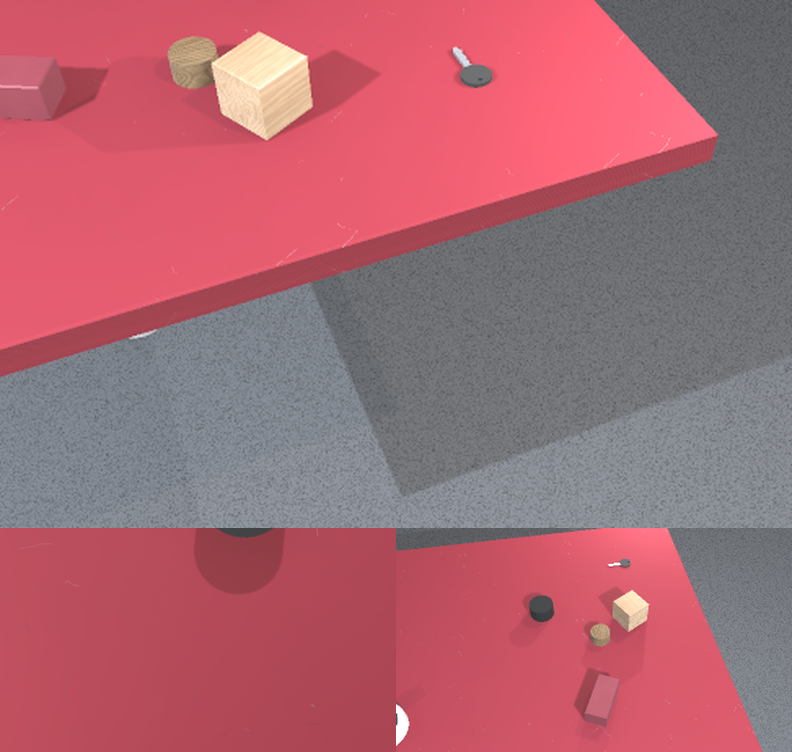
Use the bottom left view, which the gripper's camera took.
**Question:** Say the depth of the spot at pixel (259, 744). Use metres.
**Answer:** 0.474 metres

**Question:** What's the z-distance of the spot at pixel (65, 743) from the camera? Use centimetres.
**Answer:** 48.1 centimetres

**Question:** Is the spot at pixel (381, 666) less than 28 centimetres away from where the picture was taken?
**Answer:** No

